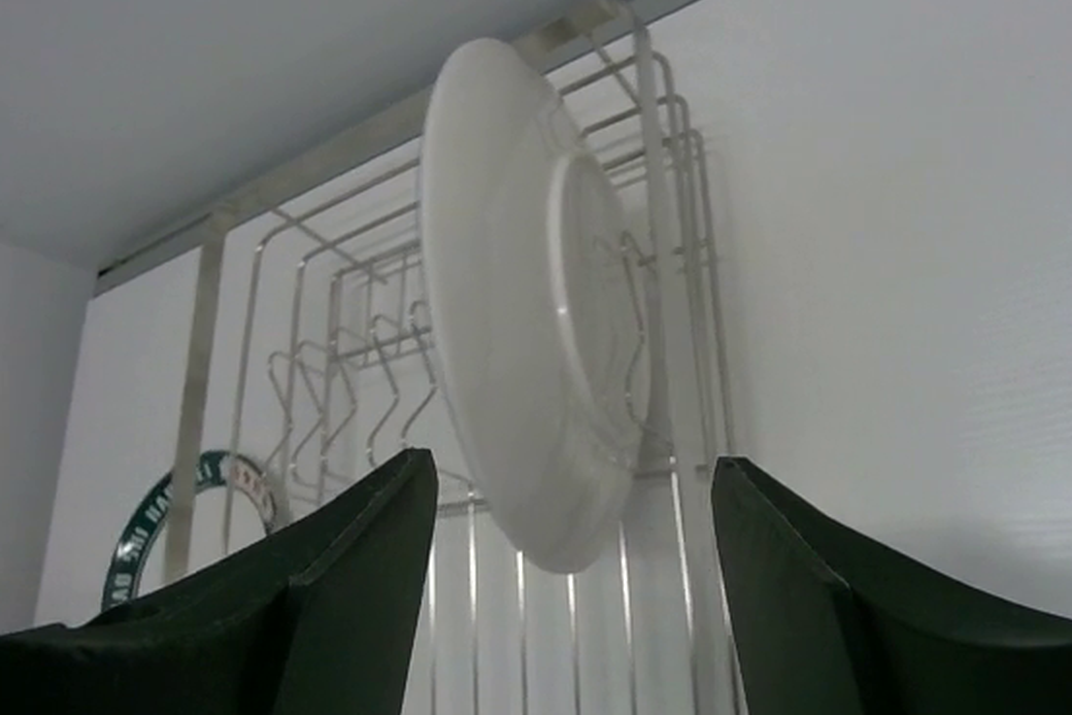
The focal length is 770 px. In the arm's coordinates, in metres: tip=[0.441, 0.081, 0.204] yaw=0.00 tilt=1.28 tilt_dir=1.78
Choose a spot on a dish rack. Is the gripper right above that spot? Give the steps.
Dish rack: pixel (571, 696)
Going straight down, the gripper lands at: (871, 564)
Offset right in the image ≈ -0.150 m
Offset up in the image ≈ -0.052 m
Image right, in the arm's axes = (cos(yaw), sin(yaw)) = (cos(0.00), sin(0.00)) = (1.000, 0.000)
Image up, in the arm's axes = (-sin(yaw), cos(yaw)) = (0.000, 1.000)
Move = offset right · image right + offset up · image up = -0.150 · (1.000, 0.000) + (-0.052) · (0.000, 1.000) = (-0.150, -0.052) m
New position = tip + move = (0.441, 0.081) + (-0.150, -0.052) = (0.291, 0.029) m
Distance to move = √((-0.150)² + (-0.052)²) = 0.159 m
Lined up (within 0.02 m)? 0.159 ≥ 0.02, so no
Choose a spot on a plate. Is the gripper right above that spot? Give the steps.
Plate: pixel (536, 296)
Going straight down, the gripper lands at: (871, 564)
Offset right in the image ≈ -0.043 m
Offset up in the image ≈ 0.068 m
Image right, in the arm's axes = (cos(yaw), sin(yaw)) = (cos(0.00), sin(0.00)) = (1.000, 0.000)
Image up, in the arm's axes = (-sin(yaw), cos(yaw)) = (0.000, 1.000)
Move = offset right · image right + offset up · image up = -0.043 · (1.000, 0.000) + 0.068 · (0.000, 1.000) = (-0.043, 0.068) m
New position = tip + move = (0.441, 0.081) + (-0.043, 0.068) = (0.398, 0.149) m
Distance to move = √((-0.043)² + 0.068²) = 0.080 m
Lined up (within 0.02 m)? 0.080 ≥ 0.02, so no
